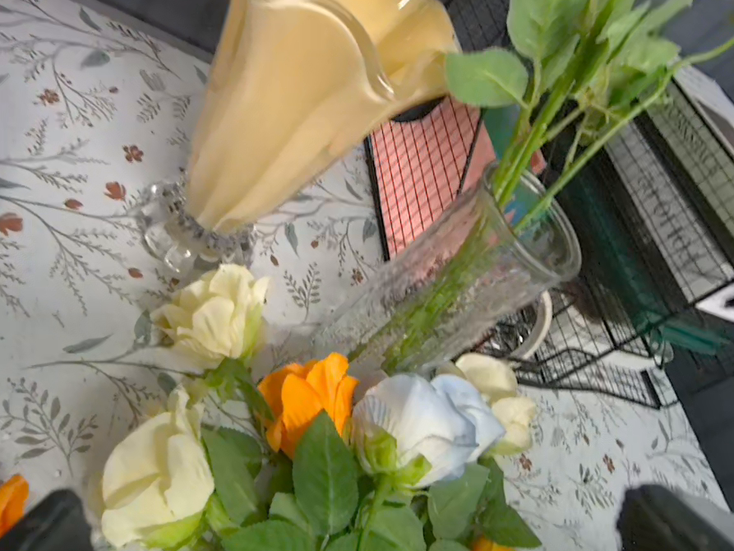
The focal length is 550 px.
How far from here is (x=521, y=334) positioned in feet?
1.921

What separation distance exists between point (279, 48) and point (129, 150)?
218 mm

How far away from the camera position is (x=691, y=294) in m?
0.519

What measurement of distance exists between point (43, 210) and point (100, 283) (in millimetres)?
59

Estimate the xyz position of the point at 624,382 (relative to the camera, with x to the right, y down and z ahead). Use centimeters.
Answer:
(29.8, 11.2, 67.4)

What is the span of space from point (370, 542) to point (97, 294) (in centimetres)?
21.4

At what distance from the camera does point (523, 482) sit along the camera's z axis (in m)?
0.499

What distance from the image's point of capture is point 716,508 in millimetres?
641

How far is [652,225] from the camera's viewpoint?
1.839 feet

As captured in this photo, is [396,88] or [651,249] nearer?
[396,88]

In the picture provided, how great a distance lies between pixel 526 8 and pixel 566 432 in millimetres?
424

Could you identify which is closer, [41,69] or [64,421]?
[64,421]

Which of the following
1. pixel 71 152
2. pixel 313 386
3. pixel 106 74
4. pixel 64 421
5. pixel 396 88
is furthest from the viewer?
pixel 106 74

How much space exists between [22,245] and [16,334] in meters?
0.055

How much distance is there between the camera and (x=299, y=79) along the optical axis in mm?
263

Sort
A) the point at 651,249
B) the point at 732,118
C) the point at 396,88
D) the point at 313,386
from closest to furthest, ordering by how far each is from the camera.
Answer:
1. the point at 396,88
2. the point at 313,386
3. the point at 651,249
4. the point at 732,118

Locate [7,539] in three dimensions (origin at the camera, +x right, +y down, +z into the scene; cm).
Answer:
(-5.3, 3.6, 8.5)

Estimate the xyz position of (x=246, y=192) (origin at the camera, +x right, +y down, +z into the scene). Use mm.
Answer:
(-75, -50, 338)

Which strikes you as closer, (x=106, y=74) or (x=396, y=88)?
(x=396, y=88)

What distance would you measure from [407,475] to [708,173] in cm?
39.1

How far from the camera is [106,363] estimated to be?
33.2 cm

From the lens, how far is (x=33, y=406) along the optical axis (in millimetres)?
300

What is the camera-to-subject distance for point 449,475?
1.203 ft
